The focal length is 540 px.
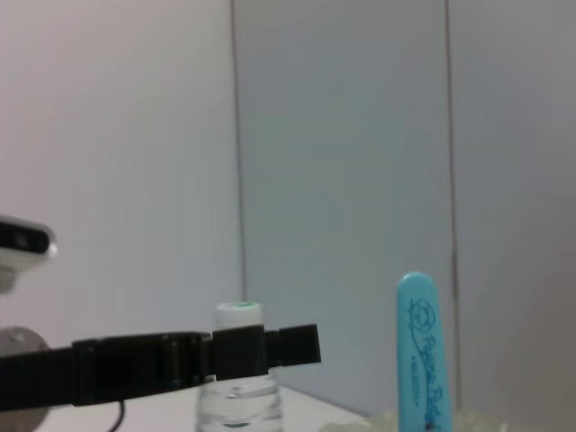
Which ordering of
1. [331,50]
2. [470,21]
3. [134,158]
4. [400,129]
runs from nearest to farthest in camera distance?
[470,21]
[400,129]
[331,50]
[134,158]

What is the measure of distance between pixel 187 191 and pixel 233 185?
77 millimetres

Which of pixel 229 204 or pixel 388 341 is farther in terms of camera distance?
pixel 229 204

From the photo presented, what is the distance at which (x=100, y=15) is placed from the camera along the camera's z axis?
30.97 inches

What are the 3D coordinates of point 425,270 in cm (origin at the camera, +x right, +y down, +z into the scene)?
(14.0, 5.7, 58.4)

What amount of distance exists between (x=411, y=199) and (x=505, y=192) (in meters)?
0.110

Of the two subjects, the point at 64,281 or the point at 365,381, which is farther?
the point at 64,281

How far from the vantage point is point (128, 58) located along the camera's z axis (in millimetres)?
804

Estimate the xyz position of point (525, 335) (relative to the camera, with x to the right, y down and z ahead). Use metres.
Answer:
(0.208, 0.106, 0.496)

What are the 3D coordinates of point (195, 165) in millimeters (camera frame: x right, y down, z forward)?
(-153, -81, 849)

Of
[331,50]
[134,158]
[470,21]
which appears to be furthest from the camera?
[134,158]

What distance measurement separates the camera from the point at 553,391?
1.557 feet

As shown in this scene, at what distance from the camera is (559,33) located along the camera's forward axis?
18.48 inches

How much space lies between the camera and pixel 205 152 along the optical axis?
2.810 ft

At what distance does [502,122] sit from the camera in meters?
0.513

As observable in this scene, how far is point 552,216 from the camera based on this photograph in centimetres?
47.6

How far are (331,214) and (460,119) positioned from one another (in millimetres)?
215

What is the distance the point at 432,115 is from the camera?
57.5cm

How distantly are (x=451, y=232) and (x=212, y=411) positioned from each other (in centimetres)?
31.5

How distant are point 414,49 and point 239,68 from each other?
36.1cm

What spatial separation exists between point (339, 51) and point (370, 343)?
0.361 m

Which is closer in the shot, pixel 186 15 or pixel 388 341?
pixel 388 341

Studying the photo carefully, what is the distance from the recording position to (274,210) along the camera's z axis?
80.3 centimetres
